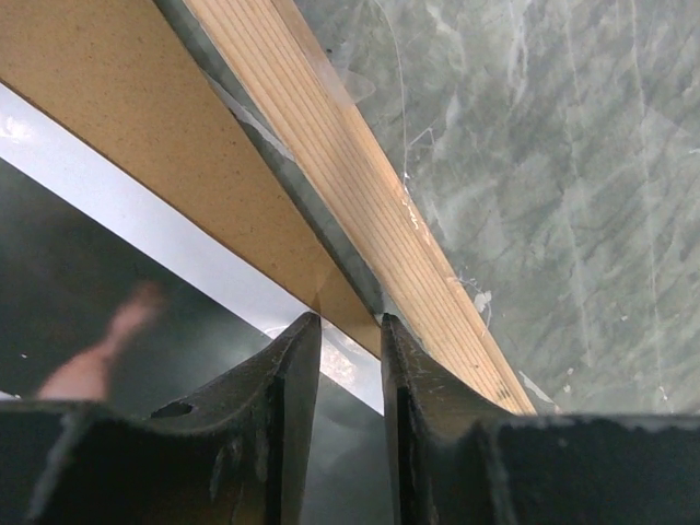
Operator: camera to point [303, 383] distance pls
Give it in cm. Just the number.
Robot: 11.5
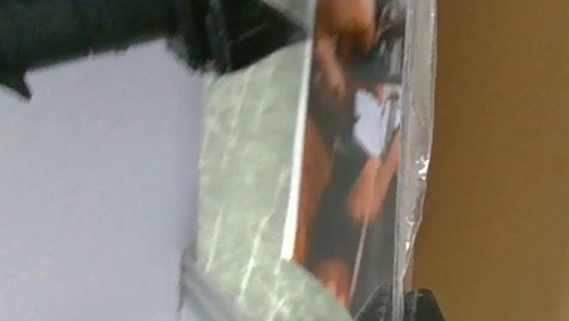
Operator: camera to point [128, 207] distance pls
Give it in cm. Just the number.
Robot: 75.9
